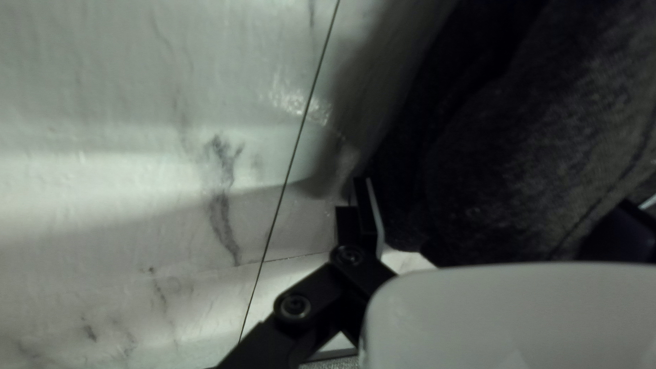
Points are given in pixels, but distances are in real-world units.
Can you measure point (471, 15) to point (578, 325)? Tell me briefly.
They're about 9.5 centimeters apart.

Between point (578, 325) and point (26, 271), which is at greater depth? Tell me briefly.
I'd go with point (26, 271).

Point (515, 229) is how far from the camera? Tell me briefly.
The camera is 10.3 centimeters from point (515, 229).

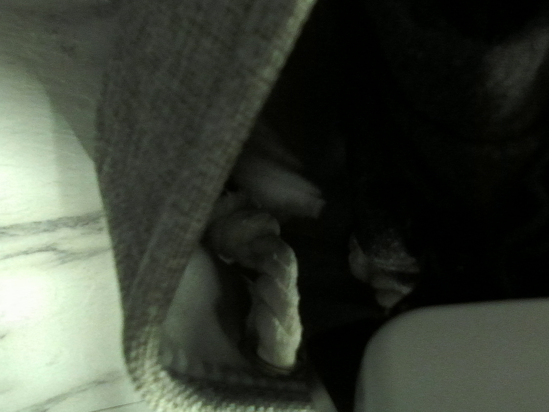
Can you measure point (482, 391) to point (49, 373)? Tell me briefly.
They're about 23.2 centimeters apart.

Between point (482, 391) and point (49, 373), which is at greater depth? Tell me briefly.
I'd go with point (49, 373).

Point (495, 365) is how far from the camera? Tell me briefly.
The camera is 6.3 centimeters from point (495, 365).

